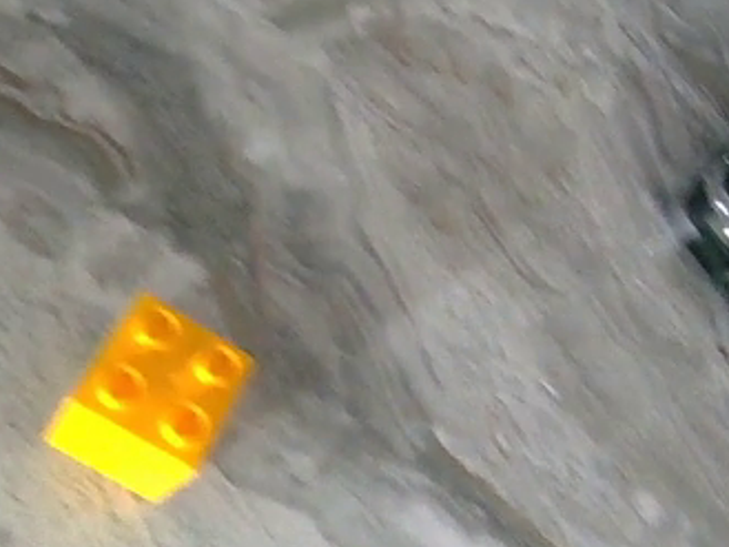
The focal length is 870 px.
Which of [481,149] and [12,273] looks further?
[481,149]

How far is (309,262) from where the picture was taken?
27.3 cm

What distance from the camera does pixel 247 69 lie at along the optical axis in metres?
0.292

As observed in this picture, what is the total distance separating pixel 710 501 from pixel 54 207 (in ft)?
0.799

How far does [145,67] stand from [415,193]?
0.098 m

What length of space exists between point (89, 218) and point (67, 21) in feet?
0.218

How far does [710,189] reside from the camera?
33.6 cm

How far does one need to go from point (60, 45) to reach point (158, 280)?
79 mm

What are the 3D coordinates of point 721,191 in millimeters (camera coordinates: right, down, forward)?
(136, -31, 331)

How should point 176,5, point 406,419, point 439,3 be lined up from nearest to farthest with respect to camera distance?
point 406,419
point 176,5
point 439,3

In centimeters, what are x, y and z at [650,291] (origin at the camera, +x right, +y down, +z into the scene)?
(11.2, 0.7, 33.7)

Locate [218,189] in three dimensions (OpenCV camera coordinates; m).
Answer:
(-0.045, -0.026, 0.269)

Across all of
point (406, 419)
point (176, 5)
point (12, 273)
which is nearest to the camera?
point (12, 273)

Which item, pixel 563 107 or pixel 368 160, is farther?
pixel 563 107

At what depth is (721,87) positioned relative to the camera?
0.415 metres

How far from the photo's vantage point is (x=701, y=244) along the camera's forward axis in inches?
13.56

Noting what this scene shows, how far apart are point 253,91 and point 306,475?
12.7 centimetres

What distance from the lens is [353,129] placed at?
11.91 inches

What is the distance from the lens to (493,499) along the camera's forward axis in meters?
0.269

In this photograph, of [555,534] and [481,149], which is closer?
[555,534]

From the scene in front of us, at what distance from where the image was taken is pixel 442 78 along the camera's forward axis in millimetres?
332

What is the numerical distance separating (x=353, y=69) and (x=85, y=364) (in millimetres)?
145

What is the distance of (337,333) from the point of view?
268mm
